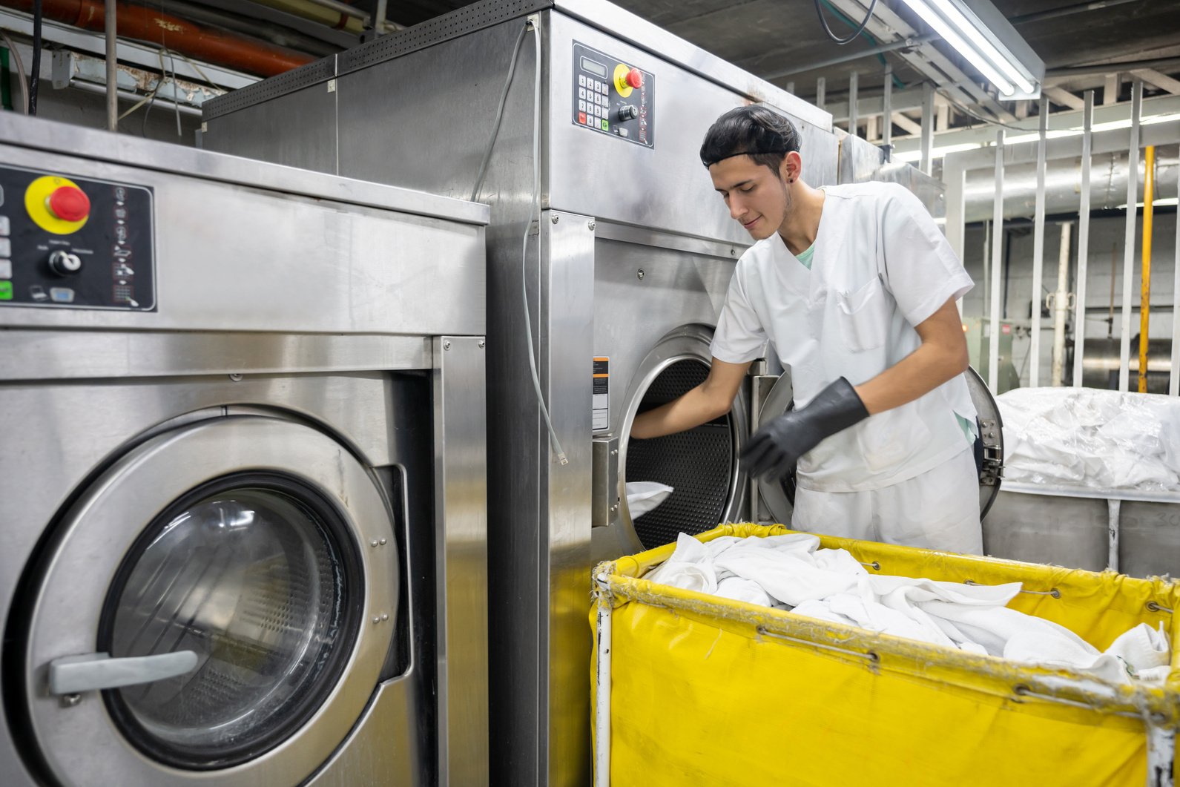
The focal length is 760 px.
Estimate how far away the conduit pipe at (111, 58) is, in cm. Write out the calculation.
Endpoints: (110, 0), (112, 131)
Physical size ~ 33.5 cm
Size in the image = sqrt((112 - 110)**2 + (131 - 0)**2) = 131 px
Depth = focal length * physical size / size in the image = 760 * 33.5 / 131 = 194.4 cm
